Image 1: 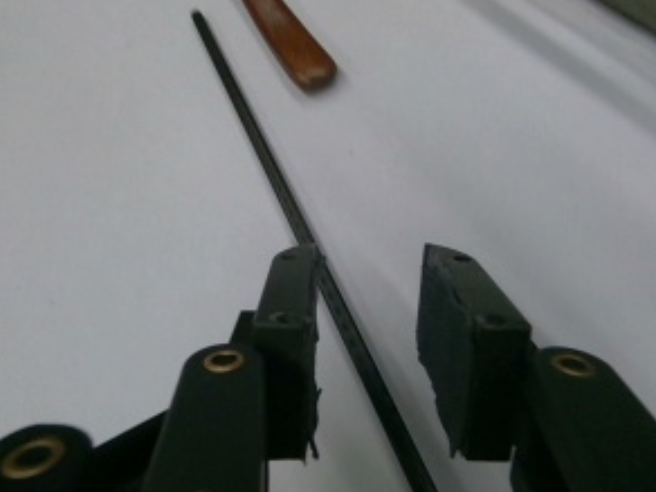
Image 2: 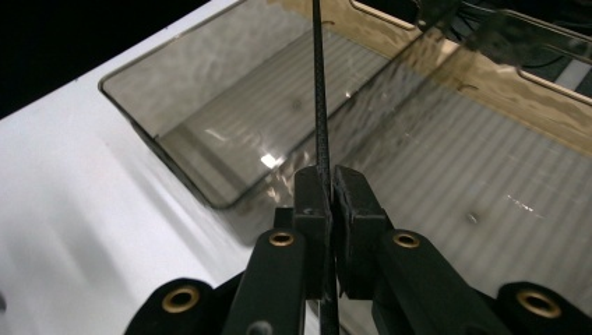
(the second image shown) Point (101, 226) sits 25 centimetres from the camera.
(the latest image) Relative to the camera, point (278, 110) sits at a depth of 30 centimetres.
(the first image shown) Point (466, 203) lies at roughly 15 centimetres from the camera.
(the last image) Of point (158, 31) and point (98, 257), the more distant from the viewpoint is point (158, 31).
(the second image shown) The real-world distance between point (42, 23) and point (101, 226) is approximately 36 centimetres.
